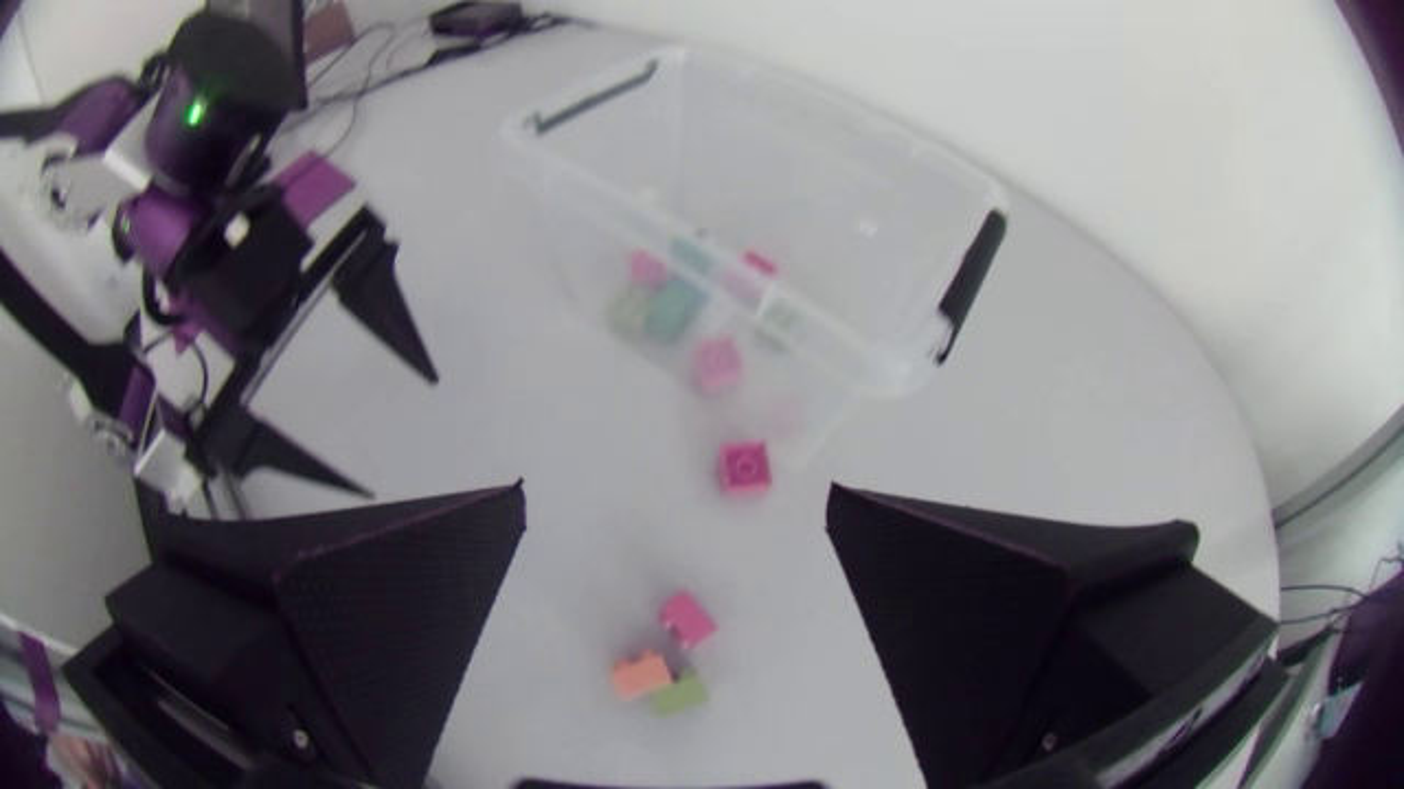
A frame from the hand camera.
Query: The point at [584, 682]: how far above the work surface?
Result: It's 0 mm up.
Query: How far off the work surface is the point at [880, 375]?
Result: It's 172 mm up.
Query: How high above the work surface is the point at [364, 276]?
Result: Its height is 174 mm.
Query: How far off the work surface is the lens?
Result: The camera is at 331 mm.
